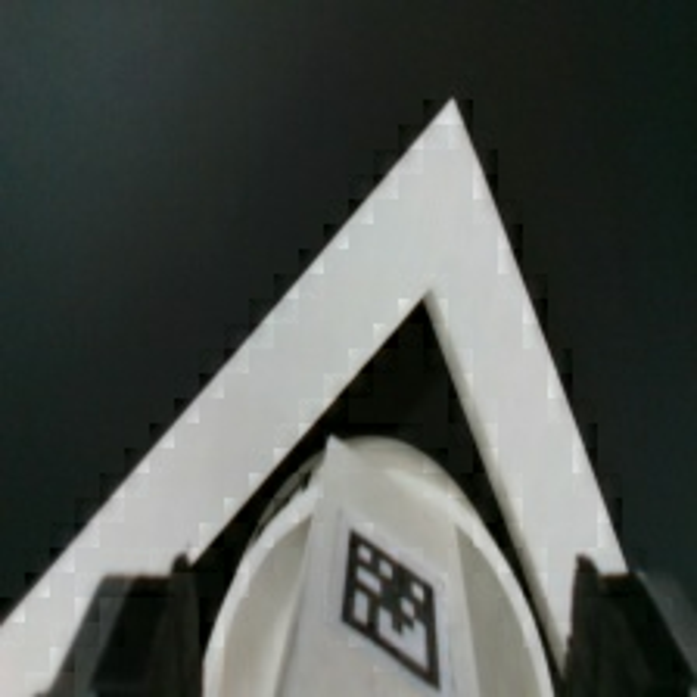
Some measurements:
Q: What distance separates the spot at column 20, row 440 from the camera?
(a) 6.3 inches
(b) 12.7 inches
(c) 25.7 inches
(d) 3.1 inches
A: a
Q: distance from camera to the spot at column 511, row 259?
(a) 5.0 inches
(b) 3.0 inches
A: a
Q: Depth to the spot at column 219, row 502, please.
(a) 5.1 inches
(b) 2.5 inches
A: a
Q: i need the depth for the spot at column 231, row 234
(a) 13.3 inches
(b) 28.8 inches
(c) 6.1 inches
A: c
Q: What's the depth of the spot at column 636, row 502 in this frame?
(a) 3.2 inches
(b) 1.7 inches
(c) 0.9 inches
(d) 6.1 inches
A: d
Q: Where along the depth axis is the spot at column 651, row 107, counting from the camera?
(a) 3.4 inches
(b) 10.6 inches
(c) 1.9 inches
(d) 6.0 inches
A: d
